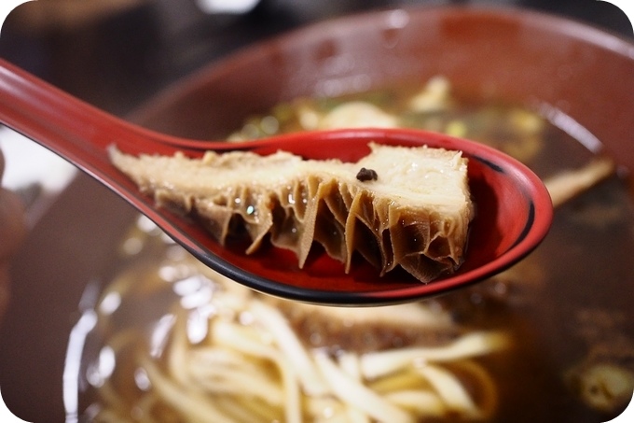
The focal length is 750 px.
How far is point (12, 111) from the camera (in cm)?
13.6
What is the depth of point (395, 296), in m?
0.117
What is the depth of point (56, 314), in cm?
16.5
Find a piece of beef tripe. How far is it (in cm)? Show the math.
Position in the image: (325, 203)
Edges: (113, 161), (471, 217)
Apparent size = √((471 − 113)² + (217 − 161)²) = 362 px
Physical size ≈ 6.0 cm
Distance = focal length × physical size / apparent size = 750 × 6.0 / 362 = 12.4 cm
